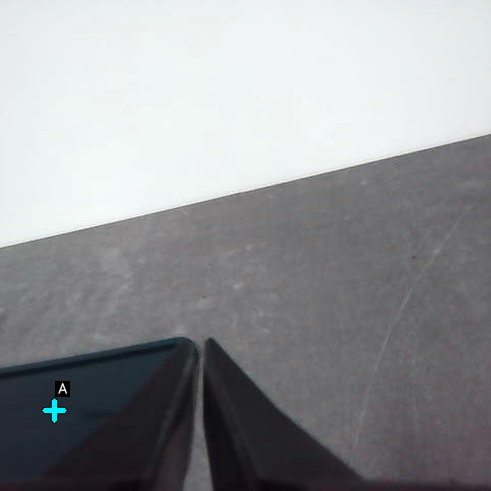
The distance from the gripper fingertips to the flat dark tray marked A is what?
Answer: 34.3 cm
